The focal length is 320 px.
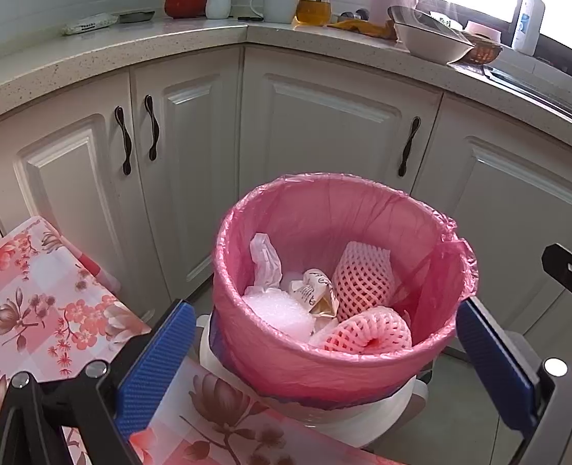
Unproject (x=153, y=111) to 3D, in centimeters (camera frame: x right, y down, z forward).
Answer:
(-24.8, -21.5, 51.7)

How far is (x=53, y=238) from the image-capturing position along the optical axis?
334 mm

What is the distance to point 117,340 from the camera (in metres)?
0.254

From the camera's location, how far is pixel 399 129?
0.553 meters

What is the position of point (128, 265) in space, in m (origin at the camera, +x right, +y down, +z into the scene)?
(-0.342, 0.073, 0.626)

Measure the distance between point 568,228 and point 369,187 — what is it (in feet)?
1.540

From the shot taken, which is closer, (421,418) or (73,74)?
(73,74)

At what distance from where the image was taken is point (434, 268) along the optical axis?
0.977ft

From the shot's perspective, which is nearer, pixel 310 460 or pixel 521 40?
pixel 310 460

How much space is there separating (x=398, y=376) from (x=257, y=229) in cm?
20.9

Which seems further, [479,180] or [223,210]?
[223,210]

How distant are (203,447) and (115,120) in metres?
0.482

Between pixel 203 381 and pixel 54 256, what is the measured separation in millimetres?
245

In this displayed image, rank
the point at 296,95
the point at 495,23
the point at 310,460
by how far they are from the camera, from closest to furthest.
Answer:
1. the point at 310,460
2. the point at 296,95
3. the point at 495,23

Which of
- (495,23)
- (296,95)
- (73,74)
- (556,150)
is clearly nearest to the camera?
(73,74)

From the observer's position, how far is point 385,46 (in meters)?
0.505

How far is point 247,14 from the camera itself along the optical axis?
731 mm

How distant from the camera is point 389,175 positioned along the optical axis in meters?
0.619

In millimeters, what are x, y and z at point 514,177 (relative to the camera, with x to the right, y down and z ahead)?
(416, -98, 467)

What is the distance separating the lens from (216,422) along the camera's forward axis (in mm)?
214

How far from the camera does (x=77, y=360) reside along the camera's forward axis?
0.752 feet

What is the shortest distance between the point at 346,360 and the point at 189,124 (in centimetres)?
57.5

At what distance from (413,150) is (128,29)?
68.9 centimetres
